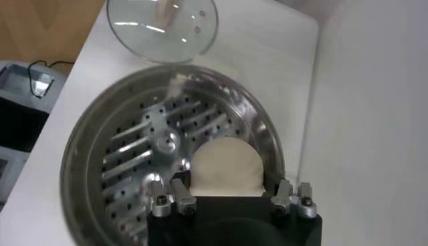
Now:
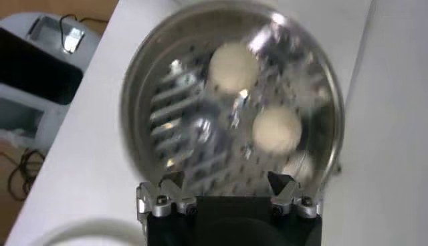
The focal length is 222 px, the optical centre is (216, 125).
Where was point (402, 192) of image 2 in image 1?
[364, 218]
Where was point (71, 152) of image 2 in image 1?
[26, 212]
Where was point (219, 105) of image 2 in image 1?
[170, 158]
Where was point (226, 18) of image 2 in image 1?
[170, 78]
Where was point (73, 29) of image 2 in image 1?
[42, 75]
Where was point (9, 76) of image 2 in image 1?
out of view
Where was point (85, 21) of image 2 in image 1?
[55, 65]
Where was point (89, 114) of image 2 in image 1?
[47, 170]
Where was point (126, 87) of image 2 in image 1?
[69, 156]
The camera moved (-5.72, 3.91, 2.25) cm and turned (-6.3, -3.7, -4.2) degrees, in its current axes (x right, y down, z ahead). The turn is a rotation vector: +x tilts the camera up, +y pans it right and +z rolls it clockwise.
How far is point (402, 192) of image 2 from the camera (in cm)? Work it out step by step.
In image 1: (364, 218)
Lens distortion: small
Corrected for the turn = (364, 218) rotated by (6.3, 3.7, 4.2) degrees = (372, 205)
Disparity in x = 372 − 402 = -30 px
Pixels from centre = 372 − 216 = 156 px
Depth = (focal length × move right − pixels from centre × move ahead) / disparity = (222 × (-5.72) − 156 × 2.25) / (-30) = (-1269.84 − 351) / (-30) = -1620.84 / (-30) = 54.0 cm
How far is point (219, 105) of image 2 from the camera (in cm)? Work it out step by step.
In image 1: (170, 158)
Lens distortion: small
Corrected for the turn = (170, 158) rotated by (6.3, 3.7, 4.2) degrees = (184, 130)
Disparity in x = 184 − 219 = -35 px
Pixels from centre = 184 − 216 = -32 px
Depth = (focal length × move right − pixels from centre × move ahead) / disparity = (222 × (-5.72) − (-32) × 2.25) / (-35) = (-1269.84 − (-72)) / (-35) = -1197.84 / (-35) = 34.2 cm
